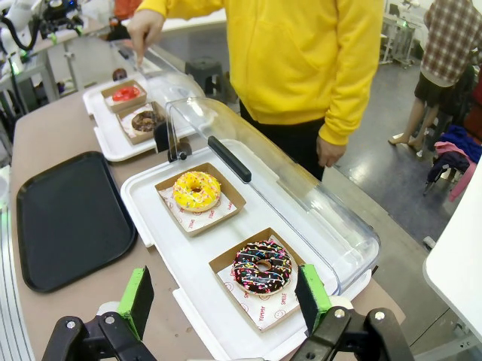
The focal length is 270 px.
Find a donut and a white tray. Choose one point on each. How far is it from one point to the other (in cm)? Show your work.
Donut: at (268, 253), depth ≈ 43.0 cm
White tray: at (230, 335), depth ≈ 36.8 cm
Gap across the image ≈ 13.0 cm
Depth gap = 43.0 - 36.8 = 6.2 cm
Total distance = √(gap across the image² + depth gap²) = √(13.0² + 6.2²) = 14.4 cm
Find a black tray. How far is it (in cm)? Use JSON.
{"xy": [76, 227], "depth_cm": 48.8}
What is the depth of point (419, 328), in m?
1.045
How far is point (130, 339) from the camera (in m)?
0.073
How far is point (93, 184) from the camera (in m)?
0.572
